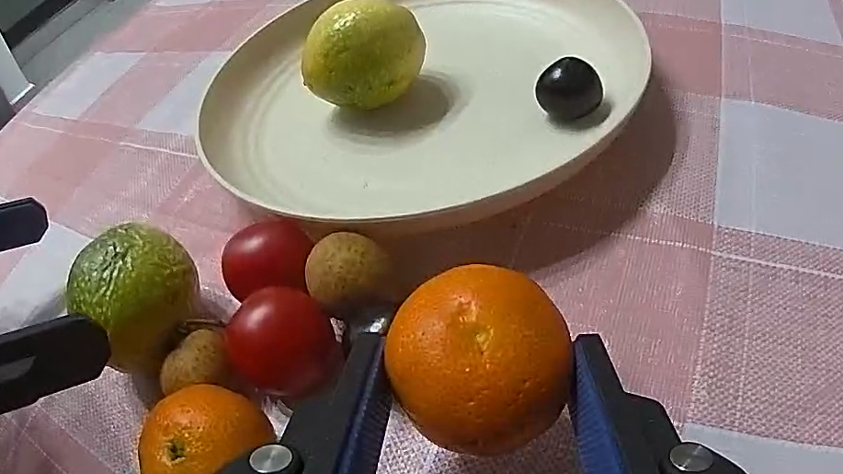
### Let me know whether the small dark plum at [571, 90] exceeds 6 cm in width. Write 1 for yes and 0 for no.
0

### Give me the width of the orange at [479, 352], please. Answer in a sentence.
To grasp the orange at [479, 352], the gripper must open about 3.7 cm.

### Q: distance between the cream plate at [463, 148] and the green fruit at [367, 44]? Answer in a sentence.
The vector from the cream plate at [463, 148] to the green fruit at [367, 44] has a length of 5.6 cm.

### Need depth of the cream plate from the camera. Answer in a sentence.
The camera's distance to the cream plate comes out to 22.0 cm.

